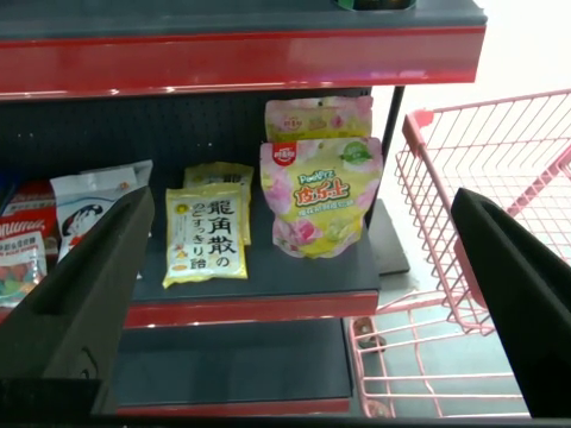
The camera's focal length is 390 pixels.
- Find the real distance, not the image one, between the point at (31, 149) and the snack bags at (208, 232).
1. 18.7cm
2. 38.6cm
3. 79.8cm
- 2.
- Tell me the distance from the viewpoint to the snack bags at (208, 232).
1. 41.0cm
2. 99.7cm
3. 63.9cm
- 3.
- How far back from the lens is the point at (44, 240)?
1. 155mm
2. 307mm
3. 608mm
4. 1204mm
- 3.
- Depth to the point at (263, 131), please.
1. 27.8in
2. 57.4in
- 1.
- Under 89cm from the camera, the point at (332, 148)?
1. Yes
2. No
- 1.
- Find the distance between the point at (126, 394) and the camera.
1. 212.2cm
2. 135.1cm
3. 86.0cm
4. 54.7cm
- 3.
